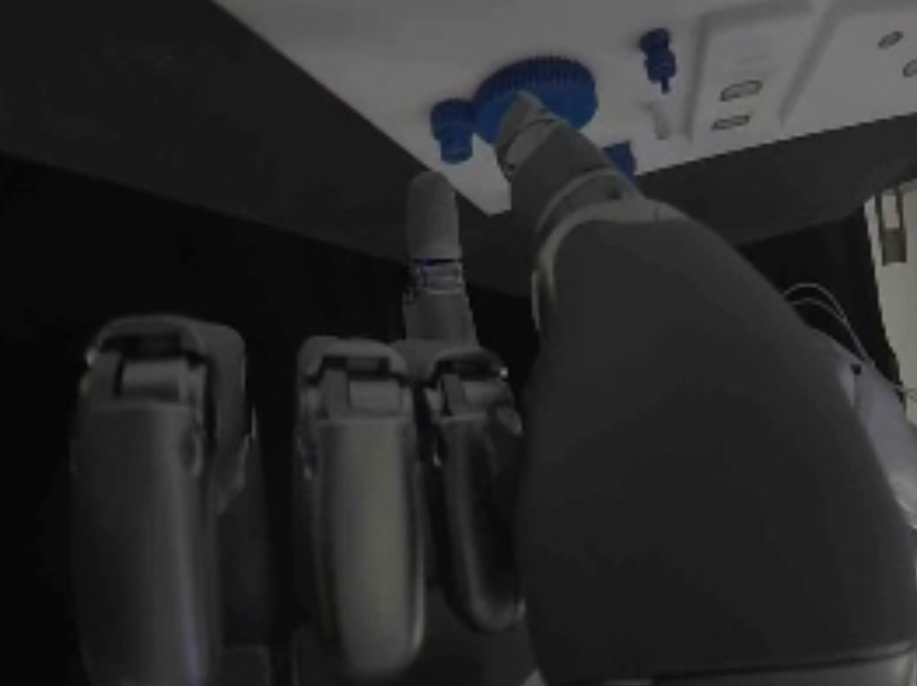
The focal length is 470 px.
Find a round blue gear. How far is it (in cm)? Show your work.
Position in the image: (561, 85)
Edges: (473, 106), (594, 87)
Size in pixels = √((594 − 473)² + (106 − 87)²) = 122 px
Physical size ≈ 5.5 cm
Distance = focal length × physical size ÷ size in pixels = 470 × 5.5 ÷ 122 = 21.2 cm
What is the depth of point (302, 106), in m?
0.196
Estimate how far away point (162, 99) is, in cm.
16.0
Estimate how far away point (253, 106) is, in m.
0.186
